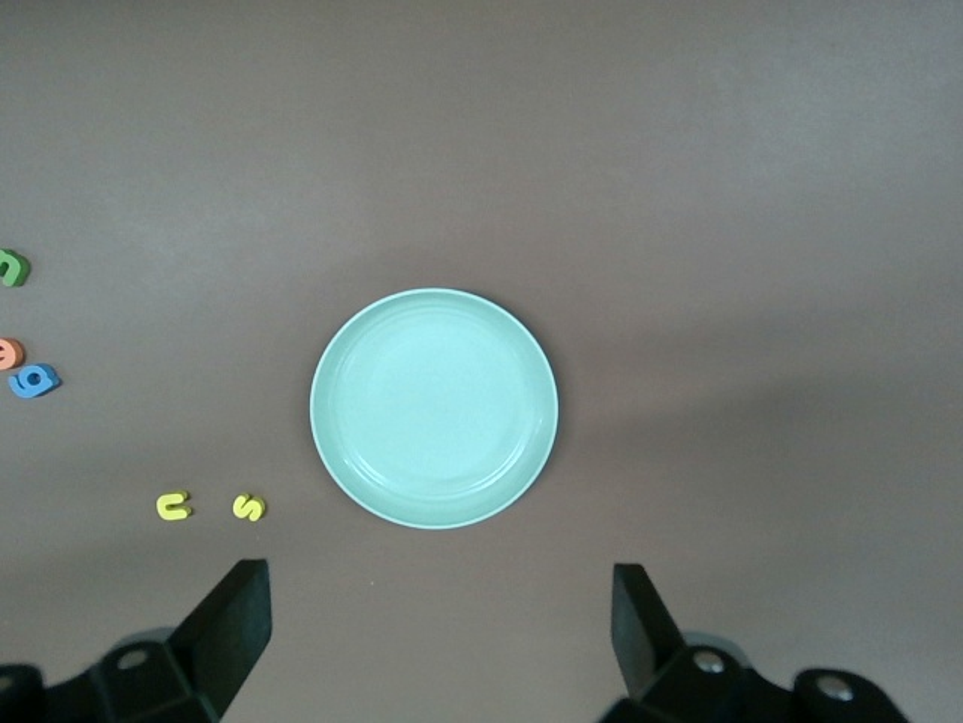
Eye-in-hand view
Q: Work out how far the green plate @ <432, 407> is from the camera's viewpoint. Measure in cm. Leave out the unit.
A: 48.8
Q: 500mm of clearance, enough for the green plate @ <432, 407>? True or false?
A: true
